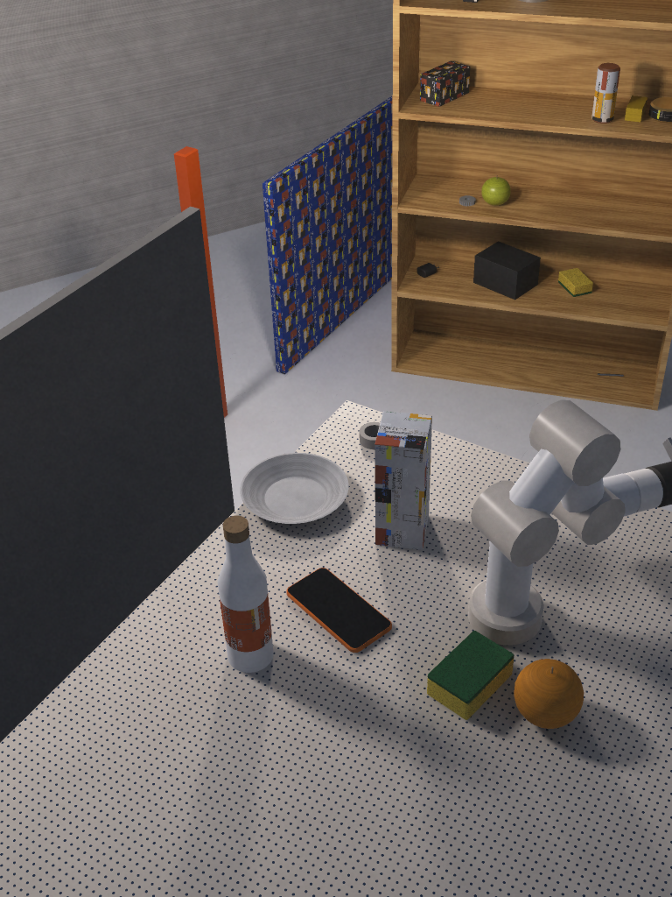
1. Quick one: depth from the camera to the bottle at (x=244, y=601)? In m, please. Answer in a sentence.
The bottle at (x=244, y=601) sits about 1.31 metres away.
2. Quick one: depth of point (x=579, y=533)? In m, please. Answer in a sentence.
Point (x=579, y=533) sits about 1.42 metres away.
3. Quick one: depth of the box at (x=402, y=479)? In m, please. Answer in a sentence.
The box at (x=402, y=479) sits about 1.49 metres away.
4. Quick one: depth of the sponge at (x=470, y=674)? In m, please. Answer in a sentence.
The sponge at (x=470, y=674) sits about 1.34 metres away.
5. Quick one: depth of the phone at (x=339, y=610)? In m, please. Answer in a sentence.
The phone at (x=339, y=610) sits about 1.47 metres away.
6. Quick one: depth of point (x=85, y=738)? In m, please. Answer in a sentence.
Point (x=85, y=738) sits about 1.32 metres away.
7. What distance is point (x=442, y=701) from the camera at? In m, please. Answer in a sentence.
It's roughly 1.34 metres from the lens.
